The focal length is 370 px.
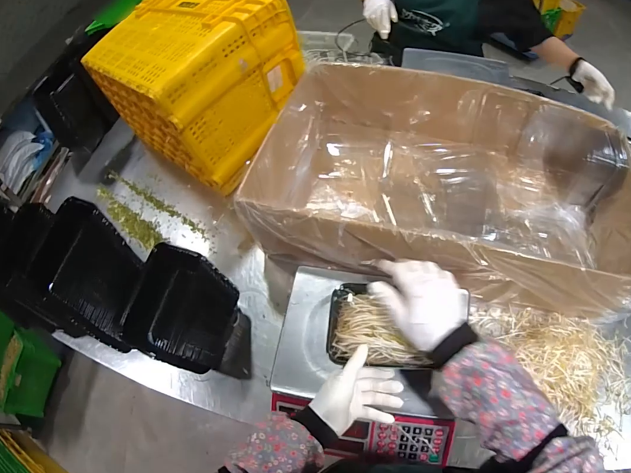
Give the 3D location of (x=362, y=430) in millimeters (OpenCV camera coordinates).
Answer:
(64, 308, 518)

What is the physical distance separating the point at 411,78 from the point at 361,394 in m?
0.64

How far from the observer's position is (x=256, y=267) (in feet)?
2.52

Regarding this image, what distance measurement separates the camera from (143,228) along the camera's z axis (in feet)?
2.84

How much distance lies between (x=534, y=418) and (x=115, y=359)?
815mm

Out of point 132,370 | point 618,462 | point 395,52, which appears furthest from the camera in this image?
point 395,52

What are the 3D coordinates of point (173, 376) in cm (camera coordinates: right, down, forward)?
(-30.7, 27.9, 67.8)

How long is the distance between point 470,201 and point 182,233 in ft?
2.17

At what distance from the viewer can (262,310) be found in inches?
28.25

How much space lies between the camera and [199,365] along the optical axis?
0.58 meters

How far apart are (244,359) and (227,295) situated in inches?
5.49

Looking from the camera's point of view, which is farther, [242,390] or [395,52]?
[395,52]

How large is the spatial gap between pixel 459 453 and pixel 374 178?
60.3cm

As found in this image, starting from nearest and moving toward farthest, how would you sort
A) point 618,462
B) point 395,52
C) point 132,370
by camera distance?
point 618,462
point 132,370
point 395,52

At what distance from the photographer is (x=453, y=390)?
0.37 metres

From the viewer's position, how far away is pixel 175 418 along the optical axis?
1.41m

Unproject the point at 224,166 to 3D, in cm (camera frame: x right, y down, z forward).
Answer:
(-20.4, -15.3, 77.8)

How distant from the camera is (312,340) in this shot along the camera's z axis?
57.6 centimetres

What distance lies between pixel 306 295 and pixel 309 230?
112mm

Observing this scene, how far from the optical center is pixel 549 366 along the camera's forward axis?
1.676 feet

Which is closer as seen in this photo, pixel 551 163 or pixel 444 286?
pixel 444 286

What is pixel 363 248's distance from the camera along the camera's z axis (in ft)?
1.94

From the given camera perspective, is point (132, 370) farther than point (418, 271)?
Yes
